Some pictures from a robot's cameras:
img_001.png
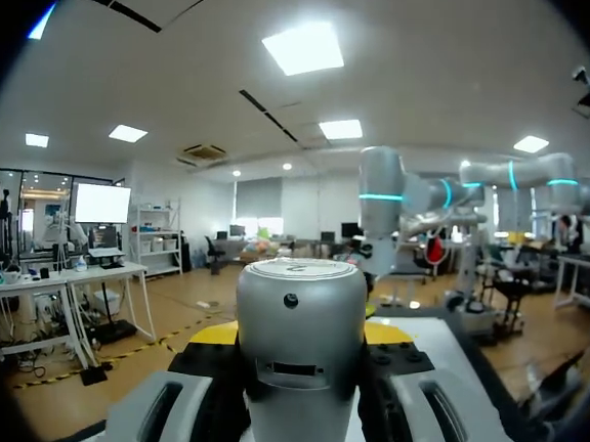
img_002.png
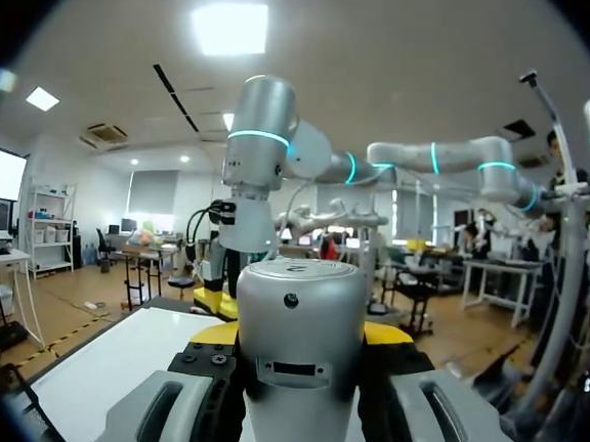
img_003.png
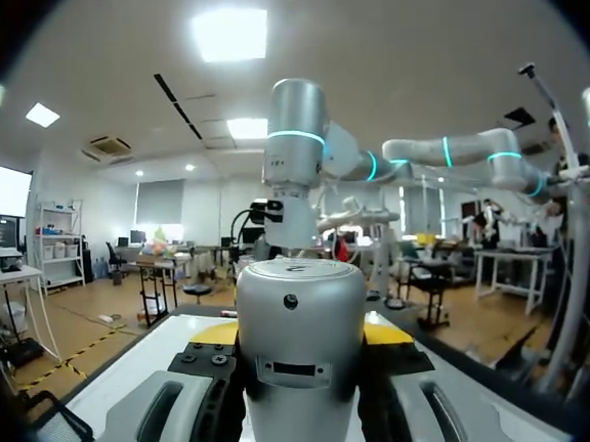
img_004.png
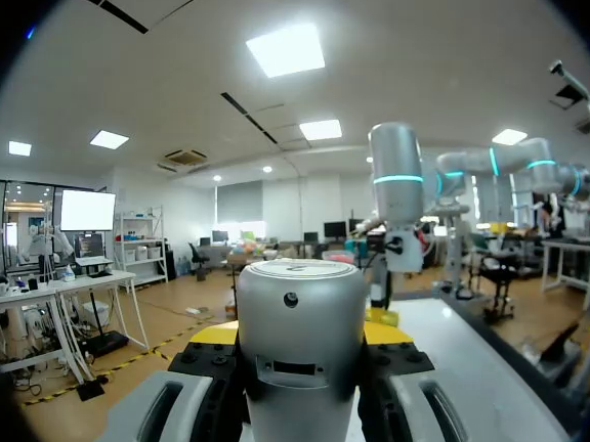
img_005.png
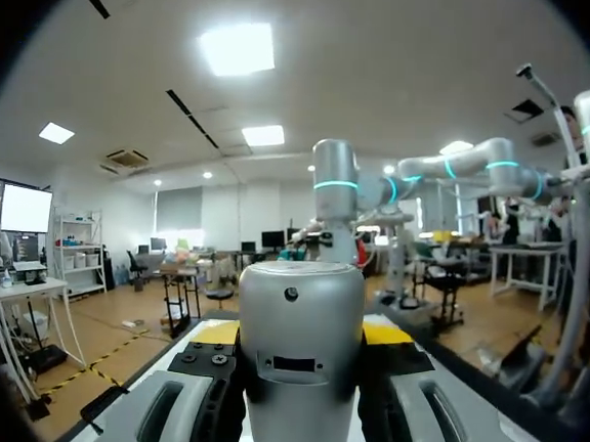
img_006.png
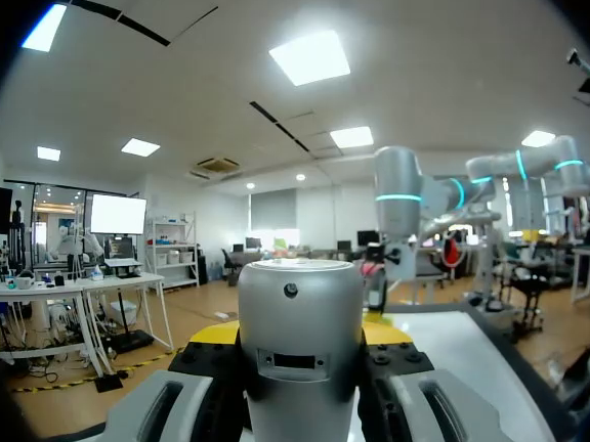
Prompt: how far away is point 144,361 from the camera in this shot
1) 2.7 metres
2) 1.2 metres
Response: 2

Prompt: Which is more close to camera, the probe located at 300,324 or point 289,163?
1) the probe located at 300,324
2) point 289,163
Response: 1

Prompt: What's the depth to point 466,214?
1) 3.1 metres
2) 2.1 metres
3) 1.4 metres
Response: 3

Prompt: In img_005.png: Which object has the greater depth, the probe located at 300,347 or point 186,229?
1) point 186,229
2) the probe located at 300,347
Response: 1

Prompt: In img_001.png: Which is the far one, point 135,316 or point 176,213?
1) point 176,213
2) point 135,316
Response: 1

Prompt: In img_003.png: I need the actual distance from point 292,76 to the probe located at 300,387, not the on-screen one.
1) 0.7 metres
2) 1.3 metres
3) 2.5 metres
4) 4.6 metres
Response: 3

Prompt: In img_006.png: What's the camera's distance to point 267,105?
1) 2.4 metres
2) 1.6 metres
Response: 1

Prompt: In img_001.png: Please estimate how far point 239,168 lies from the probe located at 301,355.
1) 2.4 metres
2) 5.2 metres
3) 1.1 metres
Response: 2

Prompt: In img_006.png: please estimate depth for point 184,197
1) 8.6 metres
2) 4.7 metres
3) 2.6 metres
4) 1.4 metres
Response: 2

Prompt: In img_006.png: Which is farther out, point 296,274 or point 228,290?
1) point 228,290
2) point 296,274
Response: 1

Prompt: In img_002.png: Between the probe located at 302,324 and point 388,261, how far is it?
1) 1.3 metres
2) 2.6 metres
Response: 2

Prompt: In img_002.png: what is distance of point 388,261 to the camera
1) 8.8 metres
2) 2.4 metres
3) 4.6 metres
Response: 2

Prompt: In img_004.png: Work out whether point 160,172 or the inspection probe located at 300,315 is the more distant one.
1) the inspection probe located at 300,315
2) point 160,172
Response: 2

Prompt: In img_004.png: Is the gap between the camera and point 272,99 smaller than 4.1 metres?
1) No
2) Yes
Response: 2

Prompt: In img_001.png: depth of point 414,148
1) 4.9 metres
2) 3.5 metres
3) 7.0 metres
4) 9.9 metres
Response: 2

